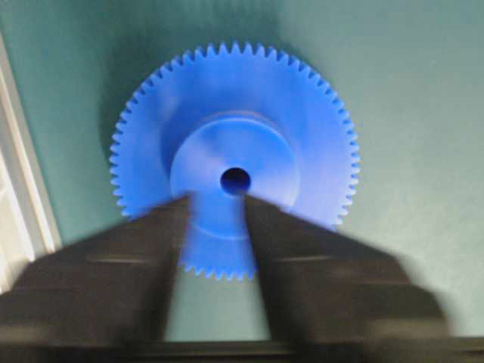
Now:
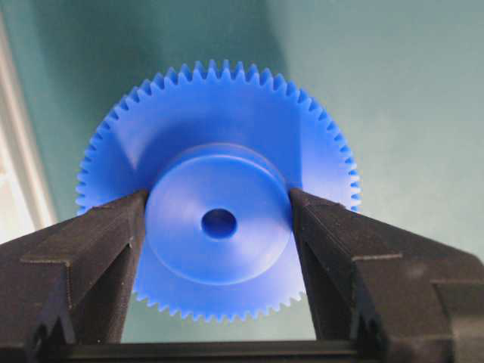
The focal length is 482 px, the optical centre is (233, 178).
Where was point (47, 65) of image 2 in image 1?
[42, 74]
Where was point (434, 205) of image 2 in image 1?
[468, 214]
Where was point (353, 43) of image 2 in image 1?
[375, 38]
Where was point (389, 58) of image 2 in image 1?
[414, 54]
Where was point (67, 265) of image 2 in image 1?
on the gripper
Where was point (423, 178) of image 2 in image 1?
[455, 185]
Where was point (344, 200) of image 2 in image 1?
moved
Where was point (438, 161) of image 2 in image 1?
[471, 166]
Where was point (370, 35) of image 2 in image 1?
[393, 29]
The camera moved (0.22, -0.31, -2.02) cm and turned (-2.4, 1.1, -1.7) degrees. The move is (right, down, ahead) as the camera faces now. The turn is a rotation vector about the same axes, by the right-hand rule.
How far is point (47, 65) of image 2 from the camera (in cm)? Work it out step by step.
Match in image 1: (42, 74)
Lens distortion: small
Corrected for the turn = (42, 74) rotated by (2.4, -1.1, 1.7) degrees = (33, 46)
Disparity in y = 46 − 65 = -19 px
Pixels from centre = 46 − 178 = -132 px
Depth = (focal length × move down − pixels from centre × move ahead) ÷ disparity = (482 × (-0.31) − (-132) × (-2.02)) ÷ (-19) = (-149.42 − 266.64) ÷ (-19) = -416.06 ÷ (-19) = 21.9 cm
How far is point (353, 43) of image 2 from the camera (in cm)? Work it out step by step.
Match in image 1: (375, 38)
Lens distortion: small
Corrected for the turn = (375, 38) rotated by (2.4, -1.1, 1.7) degrees = (371, 21)
Disparity in y = 21 − 43 = -22 px
Pixels from centre = 21 − 178 = -157 px
Depth = (focal length × move down − pixels from centre × move ahead) ÷ disparity = (482 × (-0.31) − (-157) × (-2.02)) ÷ (-22) = (-149.42 − 317.14) ÷ (-22) = -466.56 ÷ (-22) = 21.2 cm
